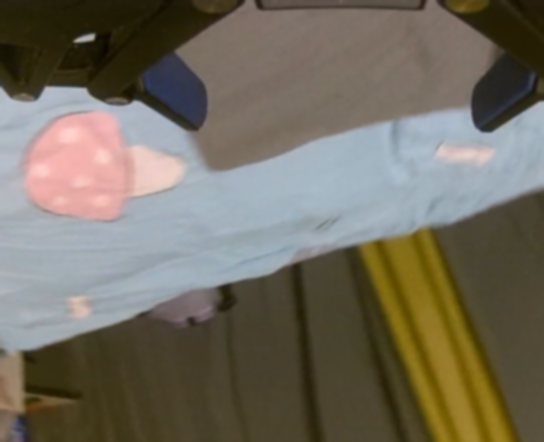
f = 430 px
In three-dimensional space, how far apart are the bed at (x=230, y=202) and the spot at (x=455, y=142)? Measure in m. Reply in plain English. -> It comes to 0.243 meters.
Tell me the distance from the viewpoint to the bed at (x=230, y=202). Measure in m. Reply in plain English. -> 0.433 meters, roughly.
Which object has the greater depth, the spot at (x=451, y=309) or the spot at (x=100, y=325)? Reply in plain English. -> The more distant is the spot at (x=451, y=309).
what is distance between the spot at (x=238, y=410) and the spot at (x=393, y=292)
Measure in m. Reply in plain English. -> It comes to 0.570 meters.
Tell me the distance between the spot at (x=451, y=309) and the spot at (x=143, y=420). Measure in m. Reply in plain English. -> That's roughly 0.981 meters.
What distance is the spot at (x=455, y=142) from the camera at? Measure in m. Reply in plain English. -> 0.421 meters from the camera.
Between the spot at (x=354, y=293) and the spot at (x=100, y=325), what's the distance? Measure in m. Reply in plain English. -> roughly 0.810 meters
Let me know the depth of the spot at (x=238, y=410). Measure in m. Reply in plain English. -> Its depth is about 1.178 meters.
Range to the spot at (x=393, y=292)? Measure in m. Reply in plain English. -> That's 1.166 meters.
